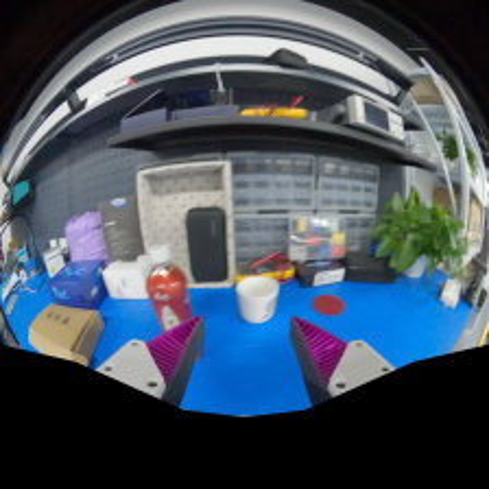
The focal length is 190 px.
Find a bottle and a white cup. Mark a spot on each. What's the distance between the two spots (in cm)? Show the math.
Bottle: pixel (167, 284), depth ≈ 24.3 cm
White cup: pixel (263, 306), depth ≈ 37.9 cm
Difference across the image ≈ 16.2 cm
Depth difference = 37.9 - 24.3 = 13.6 cm
Straight-line distance = sqrt(difference across the image^2 + depth difference^2) = sqrt(16.2^2 + 13.6^2) = 21.2 cm
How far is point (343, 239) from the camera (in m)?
0.576
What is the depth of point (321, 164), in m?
0.543
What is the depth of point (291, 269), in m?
0.560
